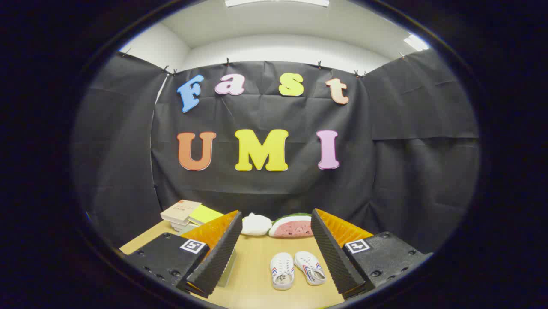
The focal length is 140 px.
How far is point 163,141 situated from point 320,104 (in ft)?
4.091

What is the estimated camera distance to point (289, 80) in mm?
903

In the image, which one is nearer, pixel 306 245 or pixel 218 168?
pixel 306 245

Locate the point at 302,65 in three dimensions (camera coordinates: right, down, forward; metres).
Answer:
(0.208, -0.902, 0.905)

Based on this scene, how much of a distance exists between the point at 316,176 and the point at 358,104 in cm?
74.6

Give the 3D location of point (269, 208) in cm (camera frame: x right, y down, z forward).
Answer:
(-6.1, 39.3, 88.2)

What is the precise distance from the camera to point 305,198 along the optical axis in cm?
90.6

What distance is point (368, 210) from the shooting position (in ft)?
2.785

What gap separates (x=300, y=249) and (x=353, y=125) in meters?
0.982

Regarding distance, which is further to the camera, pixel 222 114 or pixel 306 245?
pixel 222 114

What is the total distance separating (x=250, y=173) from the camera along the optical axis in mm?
887

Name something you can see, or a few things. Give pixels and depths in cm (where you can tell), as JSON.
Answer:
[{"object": "watermelon-slice toy", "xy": [292, 226], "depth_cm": 59.6}, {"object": "table", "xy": [252, 275]}]

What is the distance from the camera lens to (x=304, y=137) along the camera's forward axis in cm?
91.4

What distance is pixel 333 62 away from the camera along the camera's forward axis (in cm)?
90.0

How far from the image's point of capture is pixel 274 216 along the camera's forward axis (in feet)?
2.898

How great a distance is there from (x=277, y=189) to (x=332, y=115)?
715 millimetres

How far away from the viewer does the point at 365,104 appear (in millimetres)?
887
